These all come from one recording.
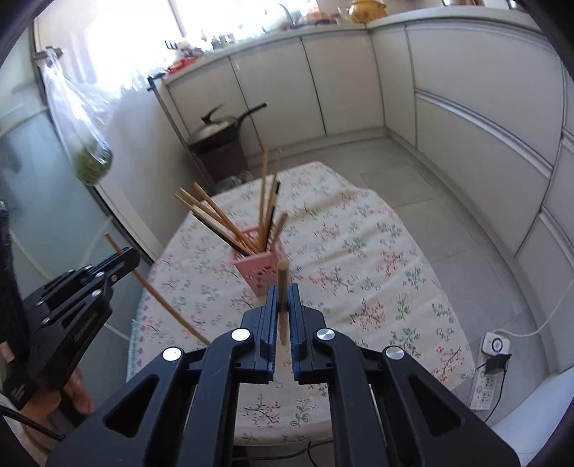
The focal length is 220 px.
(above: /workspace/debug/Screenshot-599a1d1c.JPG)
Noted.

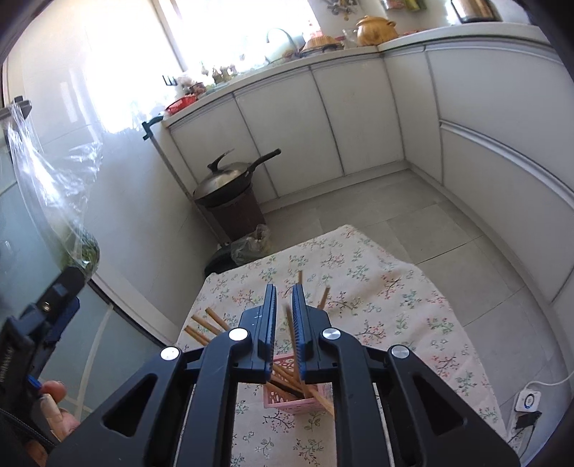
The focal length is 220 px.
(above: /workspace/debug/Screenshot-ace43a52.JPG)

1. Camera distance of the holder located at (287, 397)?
0.242m.
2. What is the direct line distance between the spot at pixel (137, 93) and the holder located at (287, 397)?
1.279m.
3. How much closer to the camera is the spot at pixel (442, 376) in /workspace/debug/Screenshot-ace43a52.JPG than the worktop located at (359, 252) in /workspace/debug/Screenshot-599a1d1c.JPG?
0.175m.
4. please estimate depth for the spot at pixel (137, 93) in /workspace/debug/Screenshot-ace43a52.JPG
0.736m.
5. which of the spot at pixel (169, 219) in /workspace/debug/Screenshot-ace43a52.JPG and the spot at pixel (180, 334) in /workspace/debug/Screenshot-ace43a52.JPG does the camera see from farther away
The spot at pixel (169, 219) in /workspace/debug/Screenshot-ace43a52.JPG.
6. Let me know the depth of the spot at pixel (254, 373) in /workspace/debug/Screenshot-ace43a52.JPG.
0.066m.
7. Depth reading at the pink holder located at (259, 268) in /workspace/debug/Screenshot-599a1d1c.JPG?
0.344m.
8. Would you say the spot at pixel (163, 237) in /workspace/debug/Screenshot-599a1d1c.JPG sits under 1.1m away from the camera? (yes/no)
Yes.
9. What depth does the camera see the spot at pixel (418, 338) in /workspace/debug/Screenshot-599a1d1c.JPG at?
0.256m.
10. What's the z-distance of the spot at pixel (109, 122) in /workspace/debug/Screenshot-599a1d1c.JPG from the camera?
0.534m.
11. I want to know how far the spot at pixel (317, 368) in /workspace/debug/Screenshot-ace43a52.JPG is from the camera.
0.066m.
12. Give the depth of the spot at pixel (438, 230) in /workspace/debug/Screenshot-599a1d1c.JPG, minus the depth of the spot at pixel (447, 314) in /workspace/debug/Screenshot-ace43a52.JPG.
0.375m.
